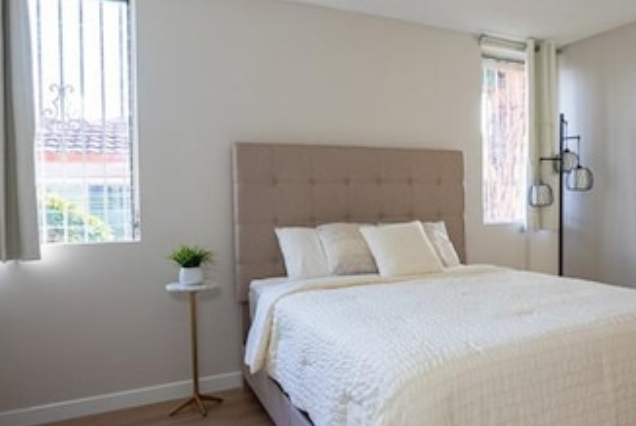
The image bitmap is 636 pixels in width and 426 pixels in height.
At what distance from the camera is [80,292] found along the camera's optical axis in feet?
10.4

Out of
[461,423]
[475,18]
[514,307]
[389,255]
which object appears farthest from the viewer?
[475,18]

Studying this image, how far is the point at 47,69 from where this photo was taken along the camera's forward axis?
3.15 meters

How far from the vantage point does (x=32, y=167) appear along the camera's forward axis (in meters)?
2.93

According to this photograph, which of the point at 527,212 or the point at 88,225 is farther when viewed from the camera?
the point at 527,212

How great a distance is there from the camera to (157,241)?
3.29 meters

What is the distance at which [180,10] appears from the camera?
3.29 meters

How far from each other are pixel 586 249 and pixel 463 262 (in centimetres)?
123

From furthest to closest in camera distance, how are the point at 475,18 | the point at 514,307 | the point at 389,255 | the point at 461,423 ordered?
the point at 475,18 > the point at 389,255 > the point at 514,307 > the point at 461,423

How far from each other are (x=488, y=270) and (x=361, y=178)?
1058mm

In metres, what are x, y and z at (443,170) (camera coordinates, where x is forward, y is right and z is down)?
(3.78, 0.96, -0.31)

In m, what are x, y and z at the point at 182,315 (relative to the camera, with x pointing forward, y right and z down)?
(3.34, -0.77, 0.61)

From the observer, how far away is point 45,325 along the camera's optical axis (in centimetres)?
311

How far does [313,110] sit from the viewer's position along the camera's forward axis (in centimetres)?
355

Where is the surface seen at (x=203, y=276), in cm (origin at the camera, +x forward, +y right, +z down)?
(322, -62, 37)

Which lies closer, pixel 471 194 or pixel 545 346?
pixel 545 346

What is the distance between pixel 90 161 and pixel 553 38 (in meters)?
3.52

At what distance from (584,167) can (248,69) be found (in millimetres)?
2783

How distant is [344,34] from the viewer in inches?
143

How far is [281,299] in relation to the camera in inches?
99.9

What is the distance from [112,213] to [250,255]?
0.80 metres

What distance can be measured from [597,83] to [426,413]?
3.64 meters
